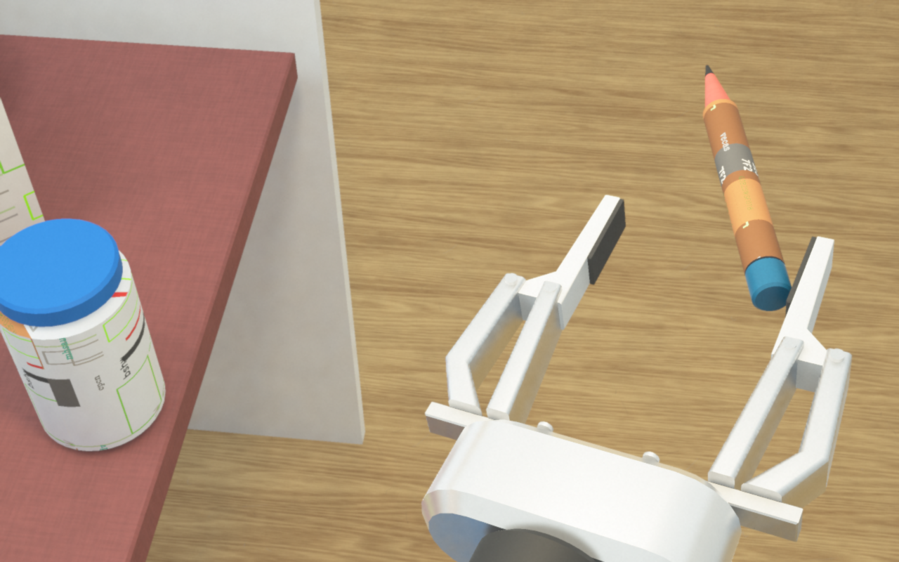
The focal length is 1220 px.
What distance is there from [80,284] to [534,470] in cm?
39.2

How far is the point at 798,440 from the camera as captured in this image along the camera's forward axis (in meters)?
1.53

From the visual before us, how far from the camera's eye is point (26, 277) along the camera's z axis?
675 millimetres

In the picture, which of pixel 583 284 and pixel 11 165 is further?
pixel 11 165

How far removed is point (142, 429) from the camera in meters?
0.76

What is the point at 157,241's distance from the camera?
2.885 ft

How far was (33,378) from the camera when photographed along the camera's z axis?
2.311ft

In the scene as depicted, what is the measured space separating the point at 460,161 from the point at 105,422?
3.952ft

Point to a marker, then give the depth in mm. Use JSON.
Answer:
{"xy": [744, 200], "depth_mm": 445}

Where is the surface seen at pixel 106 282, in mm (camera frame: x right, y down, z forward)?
(-190, 1, 673)

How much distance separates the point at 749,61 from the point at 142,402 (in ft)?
5.05

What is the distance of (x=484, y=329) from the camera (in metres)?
0.42

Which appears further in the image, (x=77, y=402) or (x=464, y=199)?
(x=464, y=199)

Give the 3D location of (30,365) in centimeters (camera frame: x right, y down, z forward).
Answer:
(-23.9, 4.8, 69.3)

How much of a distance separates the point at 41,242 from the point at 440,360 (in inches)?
37.92

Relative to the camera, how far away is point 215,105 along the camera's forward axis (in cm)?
98.2

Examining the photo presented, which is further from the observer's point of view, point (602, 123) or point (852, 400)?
point (602, 123)

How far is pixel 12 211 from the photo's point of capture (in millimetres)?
833
